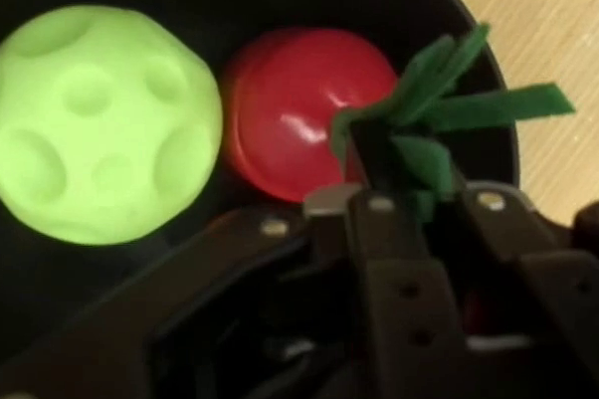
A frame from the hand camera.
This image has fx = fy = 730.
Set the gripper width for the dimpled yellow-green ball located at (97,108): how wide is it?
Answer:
6.1 cm.
